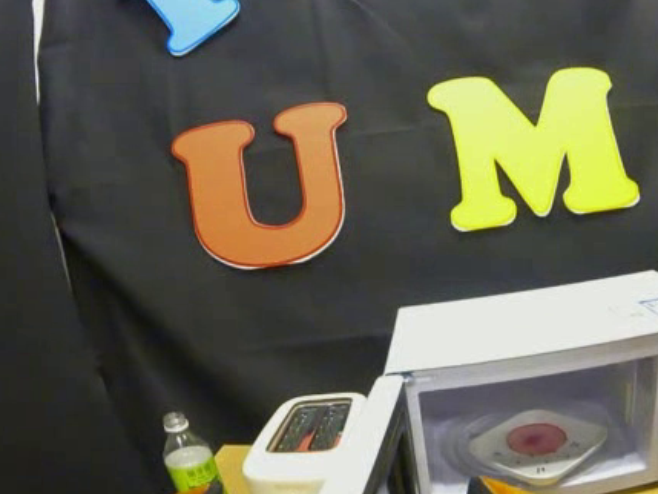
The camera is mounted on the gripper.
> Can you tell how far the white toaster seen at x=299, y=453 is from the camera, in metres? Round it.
The depth is 0.46m.
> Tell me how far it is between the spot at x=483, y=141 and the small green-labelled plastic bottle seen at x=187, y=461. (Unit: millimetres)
About 691mm apart.
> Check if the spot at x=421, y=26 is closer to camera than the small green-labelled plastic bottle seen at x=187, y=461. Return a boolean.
false
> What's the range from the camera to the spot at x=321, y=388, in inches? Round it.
The spot at x=321, y=388 sits about 31in away.
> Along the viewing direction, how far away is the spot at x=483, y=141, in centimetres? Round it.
Roughly 77cm.
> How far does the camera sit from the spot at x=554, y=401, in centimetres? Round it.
60cm or so.
